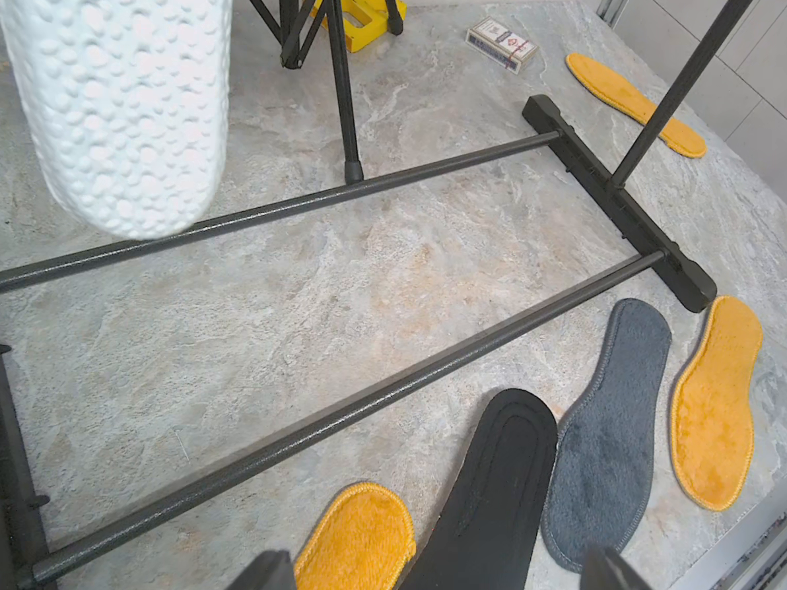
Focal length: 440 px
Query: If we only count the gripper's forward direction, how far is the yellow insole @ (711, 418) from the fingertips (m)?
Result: Roughly 0.251 meters.
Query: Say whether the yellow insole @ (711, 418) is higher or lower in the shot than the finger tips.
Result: The yellow insole @ (711, 418) is higher in the shot.
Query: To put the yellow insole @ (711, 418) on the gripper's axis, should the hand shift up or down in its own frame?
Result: Move down.
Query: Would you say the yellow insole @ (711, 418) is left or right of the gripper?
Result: That's right.
